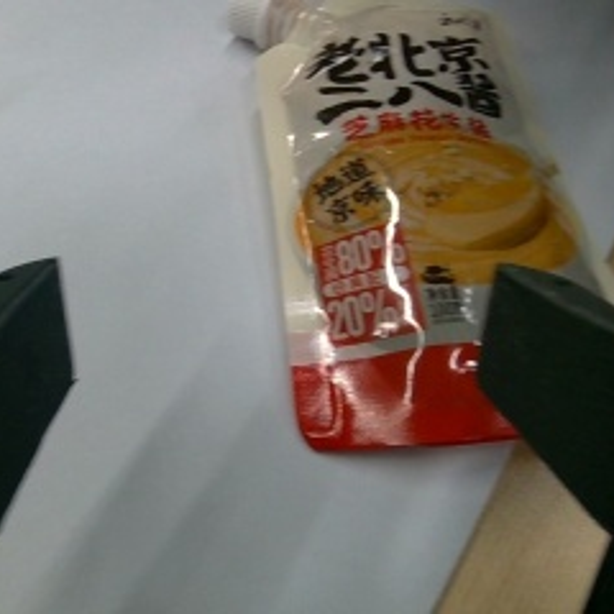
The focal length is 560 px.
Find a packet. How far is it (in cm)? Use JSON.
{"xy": [415, 195], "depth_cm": 14.4}
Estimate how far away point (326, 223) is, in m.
0.15
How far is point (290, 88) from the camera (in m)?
0.17
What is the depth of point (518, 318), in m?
0.09
